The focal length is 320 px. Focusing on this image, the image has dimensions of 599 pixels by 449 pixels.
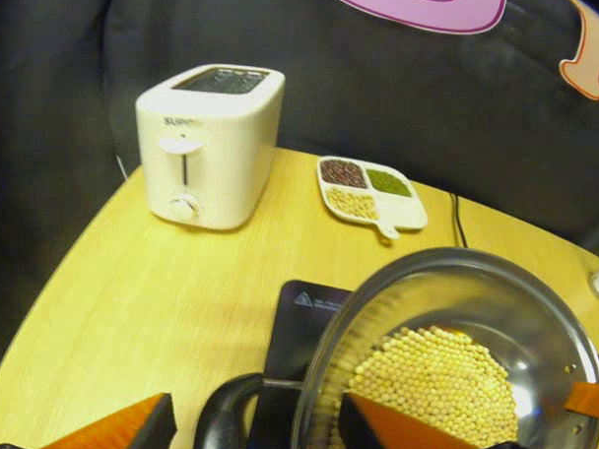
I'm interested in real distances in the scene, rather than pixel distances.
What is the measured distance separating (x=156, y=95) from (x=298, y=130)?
0.858 ft

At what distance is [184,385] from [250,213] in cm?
21.6

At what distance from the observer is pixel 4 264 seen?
1.022 ft

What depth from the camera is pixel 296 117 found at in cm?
45.8

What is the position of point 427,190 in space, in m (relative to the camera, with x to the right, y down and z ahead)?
(0.214, -0.070, 0.497)

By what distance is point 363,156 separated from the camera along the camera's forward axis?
1.607 ft

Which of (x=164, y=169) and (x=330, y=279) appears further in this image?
(x=330, y=279)

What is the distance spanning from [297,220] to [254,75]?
22.0 centimetres

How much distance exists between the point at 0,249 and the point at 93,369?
1.031 ft

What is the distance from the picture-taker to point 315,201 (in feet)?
1.344

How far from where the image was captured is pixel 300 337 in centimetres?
20.5

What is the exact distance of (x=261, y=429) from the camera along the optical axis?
149 mm

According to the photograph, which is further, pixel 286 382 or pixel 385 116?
pixel 385 116

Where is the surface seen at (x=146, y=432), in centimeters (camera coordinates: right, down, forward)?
(-5.4, 8.5, 8.0)

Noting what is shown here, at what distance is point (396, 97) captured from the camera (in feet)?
1.335

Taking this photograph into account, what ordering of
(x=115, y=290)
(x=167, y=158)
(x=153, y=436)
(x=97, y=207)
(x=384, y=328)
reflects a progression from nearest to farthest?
(x=153, y=436) < (x=384, y=328) < (x=115, y=290) < (x=167, y=158) < (x=97, y=207)

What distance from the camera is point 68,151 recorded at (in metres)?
0.378

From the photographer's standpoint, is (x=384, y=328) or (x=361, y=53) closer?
(x=384, y=328)

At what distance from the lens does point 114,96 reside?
422mm

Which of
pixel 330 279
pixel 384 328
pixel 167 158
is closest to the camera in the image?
pixel 384 328

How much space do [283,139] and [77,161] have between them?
1.096 ft

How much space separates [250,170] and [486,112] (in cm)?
36.8

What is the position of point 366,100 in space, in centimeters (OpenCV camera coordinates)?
(10.0, -20.5, 41.9)
